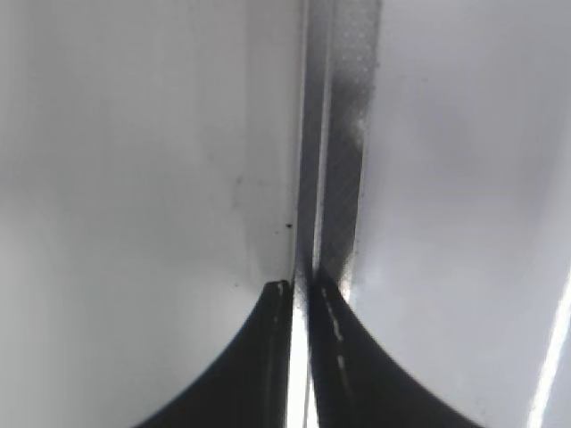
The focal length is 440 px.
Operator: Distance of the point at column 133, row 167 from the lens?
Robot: Depth: 0.112 m.
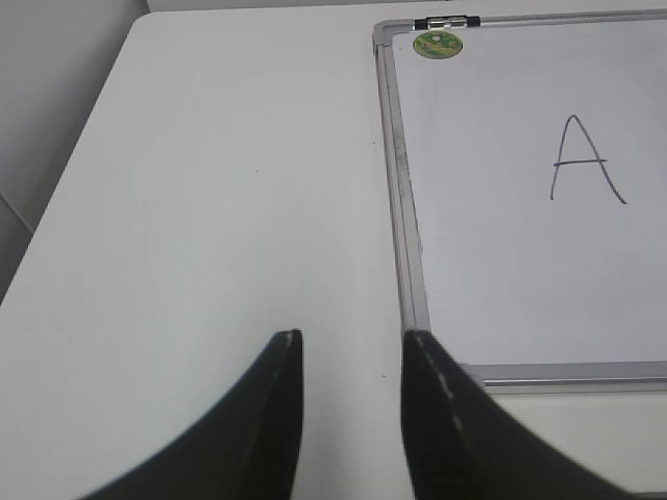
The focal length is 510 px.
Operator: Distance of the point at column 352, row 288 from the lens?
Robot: Depth: 0.354 m.
